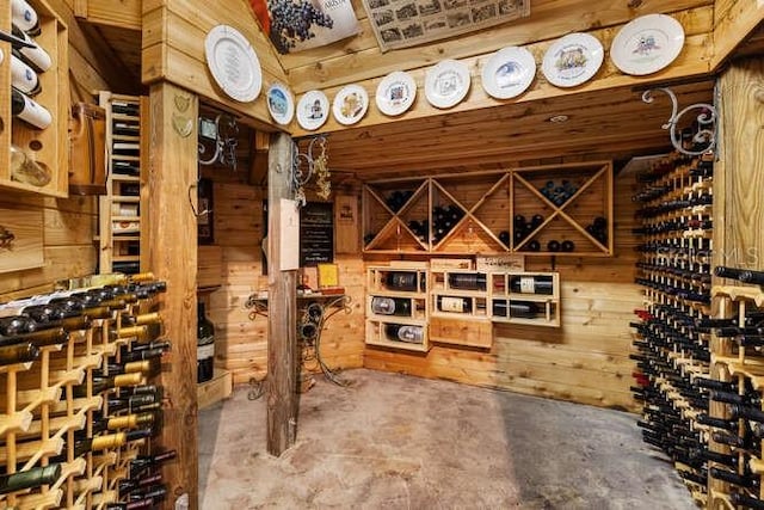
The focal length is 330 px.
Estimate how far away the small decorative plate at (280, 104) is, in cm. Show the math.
Edge pixels: (278, 82), (283, 126)
True size ≈ 26.3 cm
Size in the image = sqrt((283 - 278)^2 + (126 - 82)^2) = 44 px
Depth = focal length * true size / size in the image = 330 * 26.3 / 44 = 197.2 cm
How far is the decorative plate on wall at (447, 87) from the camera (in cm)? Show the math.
Edge pixels: (447, 59), (447, 109)
True size ≈ 25.5 cm
Size in the image = 109 - 59 = 50 px
Depth = focal length * true size / size in the image = 330 * 25.5 / 50 = 168.3 cm
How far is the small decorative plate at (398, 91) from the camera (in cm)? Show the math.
Edge pixels: (395, 71), (395, 117)
True size ≈ 25.0 cm
Size in the image = 117 - 71 = 46 px
Depth = focal length * true size / size in the image = 330 * 25.0 / 46 = 179.3 cm
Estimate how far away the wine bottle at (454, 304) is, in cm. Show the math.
Edge pixels: (436, 303), (472, 305)
True size ≈ 35.5 cm
Size in the image = sqrt((472 - 436)^2 + (305 - 303)^2) = 36 px
Depth = focal length * true size / size in the image = 330 * 35.5 / 36 = 325.4 cm
